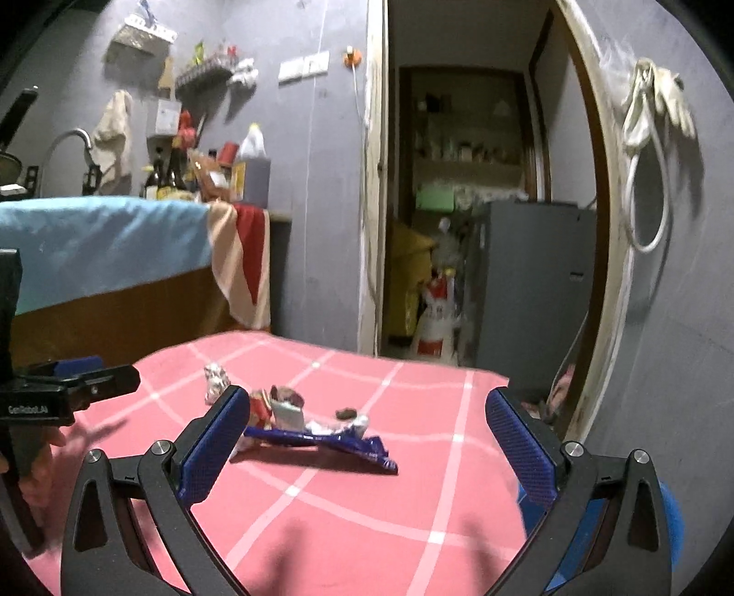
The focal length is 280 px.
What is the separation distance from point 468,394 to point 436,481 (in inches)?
5.55

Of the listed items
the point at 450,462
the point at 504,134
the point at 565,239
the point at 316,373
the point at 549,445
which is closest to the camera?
the point at 549,445

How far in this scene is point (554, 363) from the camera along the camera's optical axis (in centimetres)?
96.3

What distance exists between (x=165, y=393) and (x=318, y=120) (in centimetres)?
75.7

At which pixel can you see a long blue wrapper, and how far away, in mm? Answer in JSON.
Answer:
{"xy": [320, 442], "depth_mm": 189}

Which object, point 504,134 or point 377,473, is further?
point 504,134

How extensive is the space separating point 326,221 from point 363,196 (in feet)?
0.39

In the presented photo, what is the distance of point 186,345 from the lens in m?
0.37

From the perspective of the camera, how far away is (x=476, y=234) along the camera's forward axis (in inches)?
45.69

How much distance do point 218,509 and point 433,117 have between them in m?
2.24

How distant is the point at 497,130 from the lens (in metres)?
1.56

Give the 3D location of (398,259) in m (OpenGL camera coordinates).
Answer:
(0.201, 0.270, -1.614)

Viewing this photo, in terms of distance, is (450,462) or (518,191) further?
(518,191)

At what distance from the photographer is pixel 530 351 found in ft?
3.23

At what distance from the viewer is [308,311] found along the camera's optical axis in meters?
0.80

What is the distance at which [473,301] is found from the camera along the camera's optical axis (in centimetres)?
122.9

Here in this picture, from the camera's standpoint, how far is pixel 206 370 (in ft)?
0.99

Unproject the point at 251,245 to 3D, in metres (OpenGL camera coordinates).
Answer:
(-0.248, 0.133, -0.577)
